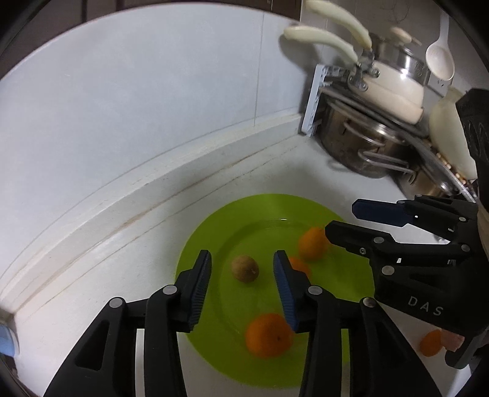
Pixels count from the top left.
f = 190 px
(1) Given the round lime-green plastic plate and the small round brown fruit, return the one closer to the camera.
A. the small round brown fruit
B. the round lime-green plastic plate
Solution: A. the small round brown fruit
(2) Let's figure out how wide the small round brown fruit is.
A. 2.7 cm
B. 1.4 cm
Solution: A. 2.7 cm
